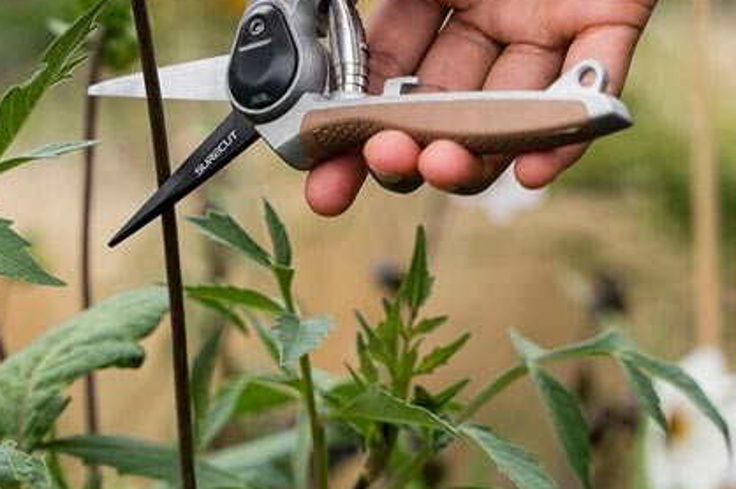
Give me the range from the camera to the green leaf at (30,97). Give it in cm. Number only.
67.0
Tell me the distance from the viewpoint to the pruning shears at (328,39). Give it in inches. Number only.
30.9
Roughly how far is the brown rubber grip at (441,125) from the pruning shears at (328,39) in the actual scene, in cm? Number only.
8.3
